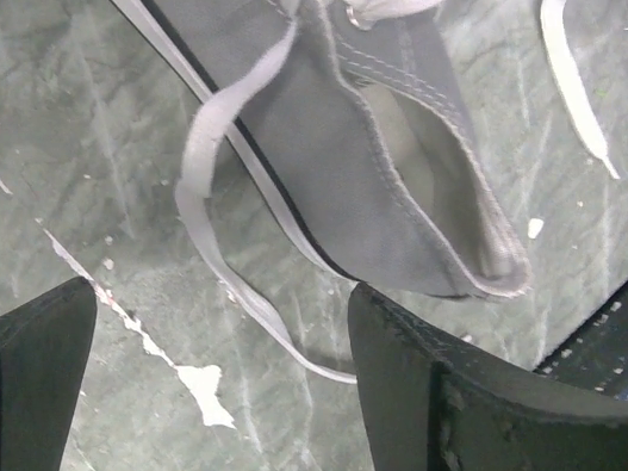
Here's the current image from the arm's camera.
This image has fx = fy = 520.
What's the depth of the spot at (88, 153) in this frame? Around 167mm.
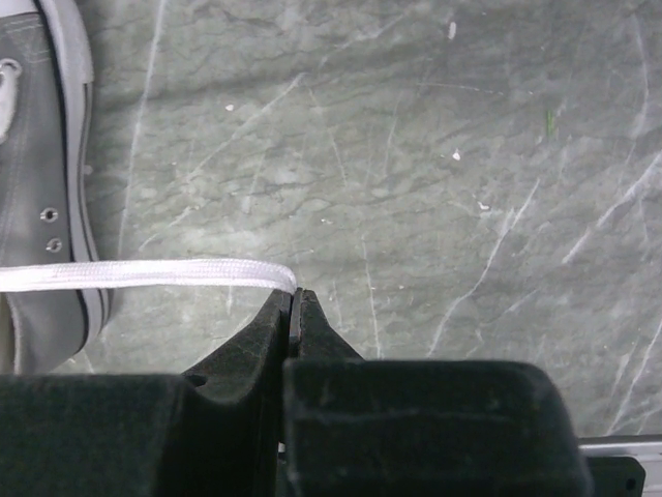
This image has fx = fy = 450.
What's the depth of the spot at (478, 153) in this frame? Around 264mm.
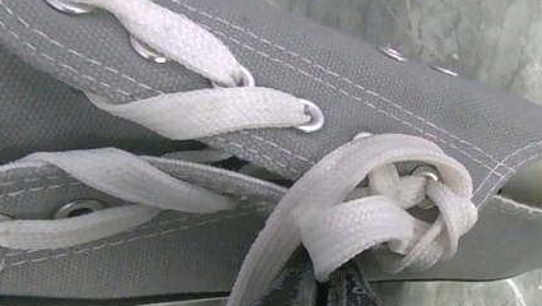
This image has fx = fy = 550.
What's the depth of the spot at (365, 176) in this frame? Around 116mm.
